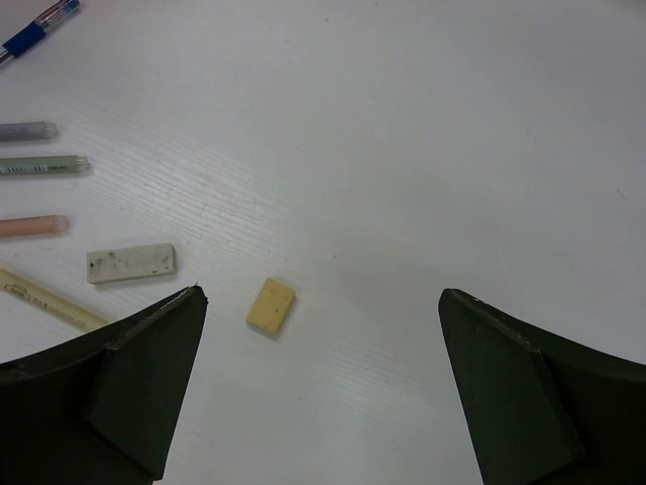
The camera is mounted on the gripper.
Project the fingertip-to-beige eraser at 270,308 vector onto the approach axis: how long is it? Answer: Along the gripper's pointing direction, the beige eraser at 270,308 lies ahead of the fingertips by 57 mm.
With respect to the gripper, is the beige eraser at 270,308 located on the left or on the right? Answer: Compared with the jaws, the beige eraser at 270,308 is off to the left.
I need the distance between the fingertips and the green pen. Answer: The distance separating the green pen from the fingertips is 225 mm.
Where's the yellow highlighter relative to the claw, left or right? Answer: To line up with the yellow highlighter, the gripper must shift left.
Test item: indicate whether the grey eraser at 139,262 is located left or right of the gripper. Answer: Relative to my fingers, the grey eraser at 139,262 is on my left.
